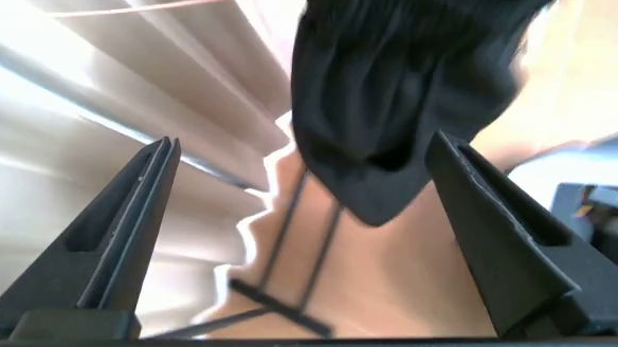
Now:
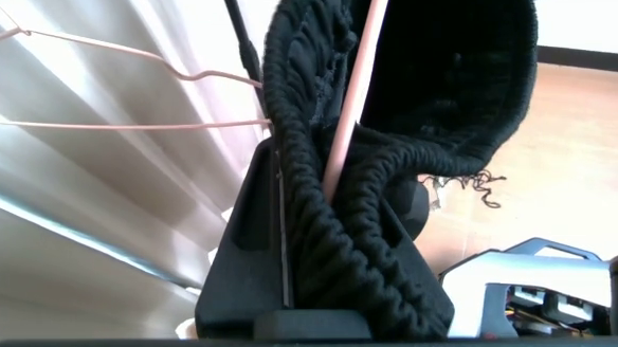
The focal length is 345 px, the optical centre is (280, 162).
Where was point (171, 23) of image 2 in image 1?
out of view
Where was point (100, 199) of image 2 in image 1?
[154, 103]
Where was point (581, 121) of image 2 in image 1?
out of view
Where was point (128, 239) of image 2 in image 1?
[186, 142]
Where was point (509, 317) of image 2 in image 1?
[583, 218]
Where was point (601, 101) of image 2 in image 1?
out of view
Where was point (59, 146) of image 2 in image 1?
[108, 50]
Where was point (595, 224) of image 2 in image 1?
out of view
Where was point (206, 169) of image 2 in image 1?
[256, 74]
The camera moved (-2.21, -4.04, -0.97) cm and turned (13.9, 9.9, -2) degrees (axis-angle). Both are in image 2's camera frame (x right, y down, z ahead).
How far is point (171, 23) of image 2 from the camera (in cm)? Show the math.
Same point in image 1: out of view, so can't triangulate
Depth ≈ 72.8 cm
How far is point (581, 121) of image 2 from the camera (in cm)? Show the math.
Same point in image 1: out of view, so can't triangulate
Depth ≈ 134.4 cm
